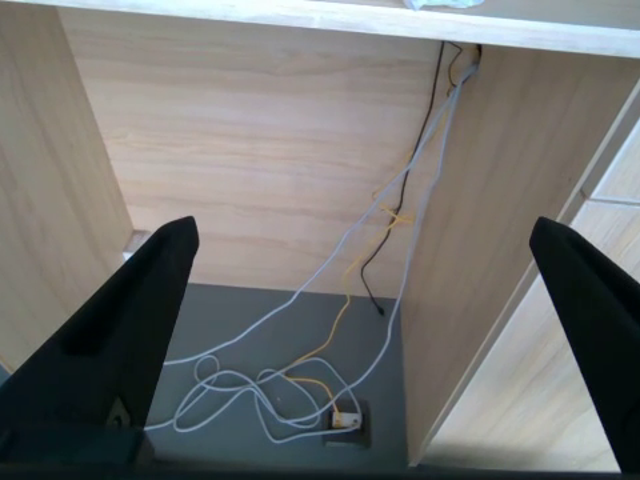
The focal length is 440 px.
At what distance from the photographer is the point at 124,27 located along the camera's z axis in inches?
31.58

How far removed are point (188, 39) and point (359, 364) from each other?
0.796 m

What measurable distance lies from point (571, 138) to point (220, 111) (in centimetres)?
65.2

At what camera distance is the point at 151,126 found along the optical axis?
3.043 feet

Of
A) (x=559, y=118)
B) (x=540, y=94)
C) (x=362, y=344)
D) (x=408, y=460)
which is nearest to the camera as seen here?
(x=559, y=118)

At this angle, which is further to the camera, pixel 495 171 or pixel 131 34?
pixel 131 34

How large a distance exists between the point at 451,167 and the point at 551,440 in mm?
516

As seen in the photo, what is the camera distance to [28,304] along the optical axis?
0.774 meters

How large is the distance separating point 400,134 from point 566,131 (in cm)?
46.3

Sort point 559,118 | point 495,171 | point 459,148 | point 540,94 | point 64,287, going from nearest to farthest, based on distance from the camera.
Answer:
point 559,118, point 540,94, point 495,171, point 459,148, point 64,287

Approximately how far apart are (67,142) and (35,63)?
0.141m

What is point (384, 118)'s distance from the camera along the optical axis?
0.869 meters

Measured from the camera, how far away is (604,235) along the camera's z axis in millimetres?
423

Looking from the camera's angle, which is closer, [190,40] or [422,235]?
[190,40]

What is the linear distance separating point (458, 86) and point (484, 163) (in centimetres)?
18.2

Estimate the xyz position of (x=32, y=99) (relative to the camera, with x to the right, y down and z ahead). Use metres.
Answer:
(-0.468, -0.229, 0.757)

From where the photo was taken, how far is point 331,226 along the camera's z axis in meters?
1.073

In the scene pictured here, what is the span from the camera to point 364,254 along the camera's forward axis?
44.26 inches

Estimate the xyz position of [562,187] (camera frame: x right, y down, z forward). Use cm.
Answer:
(24.2, -5.2, 44.4)

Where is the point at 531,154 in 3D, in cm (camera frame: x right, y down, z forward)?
(24.5, -9.9, 51.5)

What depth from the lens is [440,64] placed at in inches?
30.61

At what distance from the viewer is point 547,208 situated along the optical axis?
469mm
